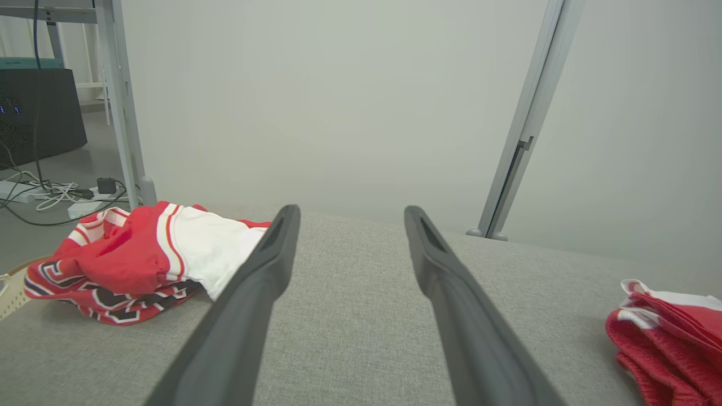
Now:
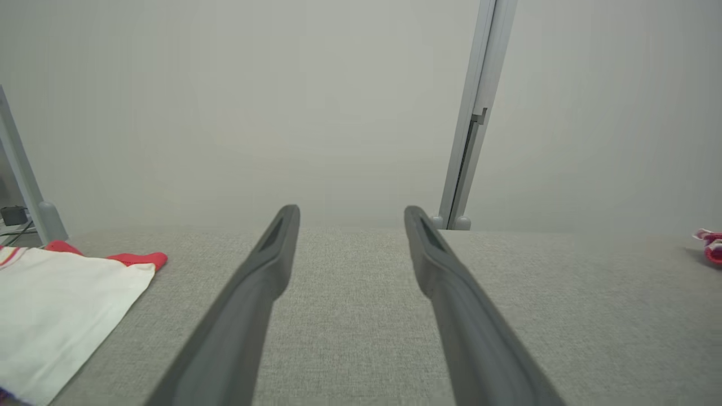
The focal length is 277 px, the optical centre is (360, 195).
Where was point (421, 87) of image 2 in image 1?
[474, 113]
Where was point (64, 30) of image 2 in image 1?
[189, 43]
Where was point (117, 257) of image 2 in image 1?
[242, 221]
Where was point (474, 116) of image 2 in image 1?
[520, 142]
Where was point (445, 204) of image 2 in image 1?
[485, 220]
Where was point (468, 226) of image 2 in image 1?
[504, 243]
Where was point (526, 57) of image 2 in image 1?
[574, 95]
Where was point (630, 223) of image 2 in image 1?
[667, 260]
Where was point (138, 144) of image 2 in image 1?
[231, 139]
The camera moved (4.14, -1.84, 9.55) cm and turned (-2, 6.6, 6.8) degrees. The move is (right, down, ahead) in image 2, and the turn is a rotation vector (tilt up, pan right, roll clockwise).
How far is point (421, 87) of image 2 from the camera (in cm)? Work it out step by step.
Same point in image 1: (474, 113)
Lens distortion: small
Without the rotation = (474, 113) rotated by (2, -6.6, -6.8) degrees = (429, 95)
Disparity in x = 429 - 421 = 8 px, too small to triangulate
Depth by eye: about 56.0 cm
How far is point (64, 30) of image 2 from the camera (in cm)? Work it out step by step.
Same point in image 1: (189, 43)
Lens distortion: too large to triangulate
Depth by eye: about 48.6 cm
